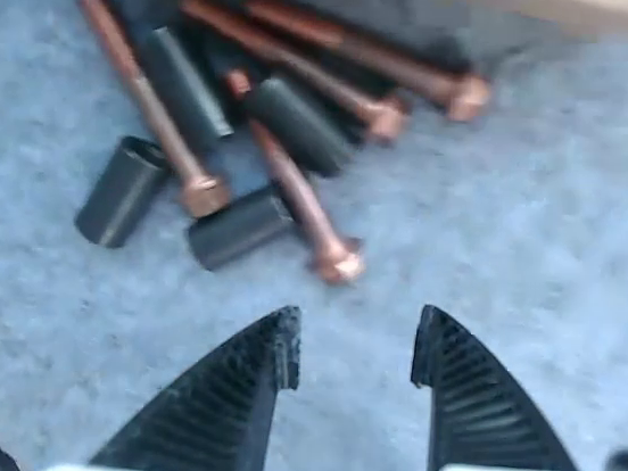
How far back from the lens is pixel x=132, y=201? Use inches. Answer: 6.5
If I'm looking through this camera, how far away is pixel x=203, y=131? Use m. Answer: 0.154
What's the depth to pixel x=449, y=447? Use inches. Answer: 3.2
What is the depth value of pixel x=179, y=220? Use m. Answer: 0.180
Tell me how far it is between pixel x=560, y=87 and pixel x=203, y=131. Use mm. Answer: 111
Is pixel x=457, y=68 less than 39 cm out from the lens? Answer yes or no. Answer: Yes
